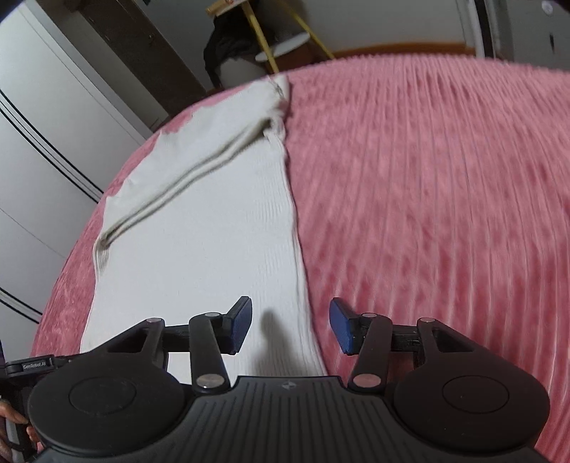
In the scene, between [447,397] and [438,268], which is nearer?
[447,397]

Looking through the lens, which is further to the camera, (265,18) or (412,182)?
(265,18)

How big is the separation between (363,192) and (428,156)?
0.199ft

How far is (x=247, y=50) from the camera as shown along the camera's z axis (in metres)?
1.405

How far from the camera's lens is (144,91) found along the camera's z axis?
2.550 meters

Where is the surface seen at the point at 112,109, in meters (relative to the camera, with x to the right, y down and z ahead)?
(-1.003, -0.751, 1.135)

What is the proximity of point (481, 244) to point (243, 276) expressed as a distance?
0.169m

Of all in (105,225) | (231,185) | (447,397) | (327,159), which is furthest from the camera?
(105,225)

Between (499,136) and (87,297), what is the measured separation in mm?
602

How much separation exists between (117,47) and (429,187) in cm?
351.8

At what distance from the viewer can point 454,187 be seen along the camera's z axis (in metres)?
0.152

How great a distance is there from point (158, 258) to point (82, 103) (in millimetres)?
1417

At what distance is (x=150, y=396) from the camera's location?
4.6 cm

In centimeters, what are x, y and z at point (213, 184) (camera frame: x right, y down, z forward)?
(-9.0, -6.8, 30.6)

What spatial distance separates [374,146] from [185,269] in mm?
211

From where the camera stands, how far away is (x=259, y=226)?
226mm

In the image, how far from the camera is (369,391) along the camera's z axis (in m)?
0.053

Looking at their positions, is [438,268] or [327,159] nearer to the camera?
[438,268]

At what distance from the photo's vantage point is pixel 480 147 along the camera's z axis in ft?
0.506

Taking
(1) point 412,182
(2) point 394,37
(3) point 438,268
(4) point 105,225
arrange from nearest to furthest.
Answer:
(3) point 438,268 → (1) point 412,182 → (4) point 105,225 → (2) point 394,37

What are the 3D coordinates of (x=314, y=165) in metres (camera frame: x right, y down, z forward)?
(0.025, -0.070, 0.240)

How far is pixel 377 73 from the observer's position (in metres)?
0.274

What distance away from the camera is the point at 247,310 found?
0.125 meters
